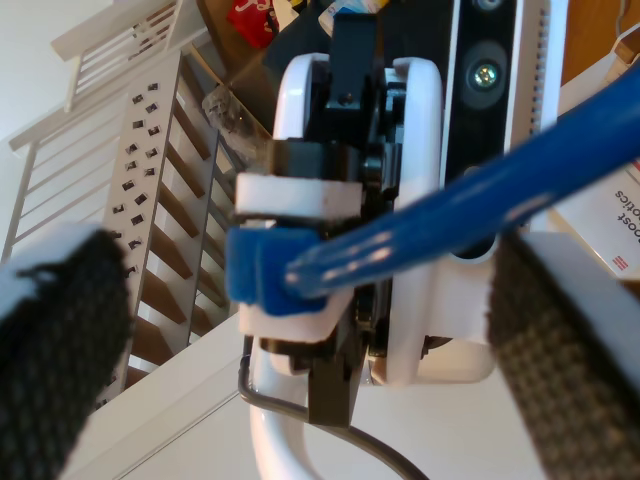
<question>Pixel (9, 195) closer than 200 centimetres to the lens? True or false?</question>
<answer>False.</answer>
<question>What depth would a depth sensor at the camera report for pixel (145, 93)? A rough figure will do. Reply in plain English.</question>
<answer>That's 424 centimetres.</answer>
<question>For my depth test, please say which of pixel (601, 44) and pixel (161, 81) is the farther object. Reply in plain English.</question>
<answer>Pixel (161, 81) is deeper.</answer>
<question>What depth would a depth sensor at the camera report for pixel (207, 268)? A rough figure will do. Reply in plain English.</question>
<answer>Looks like 521 centimetres.</answer>
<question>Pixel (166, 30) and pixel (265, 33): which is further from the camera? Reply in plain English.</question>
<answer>That's pixel (166, 30).</answer>
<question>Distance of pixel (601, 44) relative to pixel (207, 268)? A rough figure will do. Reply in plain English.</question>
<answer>They're about 379 centimetres apart.</answer>
